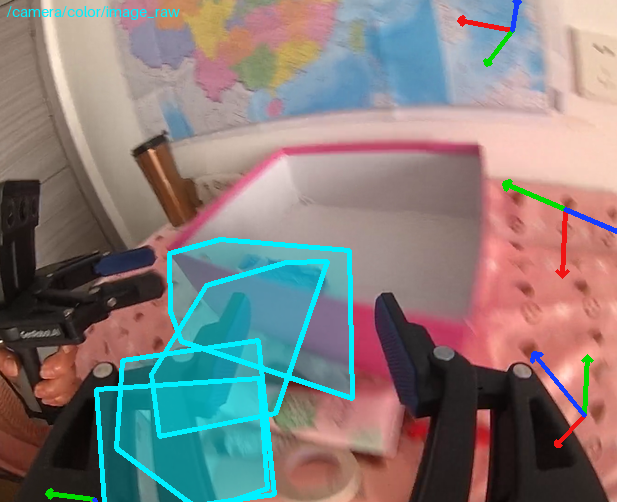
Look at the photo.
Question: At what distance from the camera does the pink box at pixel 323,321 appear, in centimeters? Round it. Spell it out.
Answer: Twenty centimetres

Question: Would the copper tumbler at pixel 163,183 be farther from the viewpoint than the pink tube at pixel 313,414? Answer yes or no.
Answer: Yes

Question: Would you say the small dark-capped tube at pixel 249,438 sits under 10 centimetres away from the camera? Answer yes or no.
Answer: No

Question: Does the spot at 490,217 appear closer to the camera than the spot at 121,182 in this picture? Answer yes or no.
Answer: Yes

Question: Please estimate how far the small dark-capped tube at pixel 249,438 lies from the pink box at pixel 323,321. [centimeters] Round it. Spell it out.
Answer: Eleven centimetres

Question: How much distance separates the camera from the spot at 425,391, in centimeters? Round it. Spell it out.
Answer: Seven centimetres

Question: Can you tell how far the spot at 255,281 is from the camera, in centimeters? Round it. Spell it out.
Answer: Twenty-one centimetres

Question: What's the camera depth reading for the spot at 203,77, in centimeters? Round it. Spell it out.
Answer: Forty-five centimetres

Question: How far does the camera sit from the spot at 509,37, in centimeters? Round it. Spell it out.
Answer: Nineteen centimetres

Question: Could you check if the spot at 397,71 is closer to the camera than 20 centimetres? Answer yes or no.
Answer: No

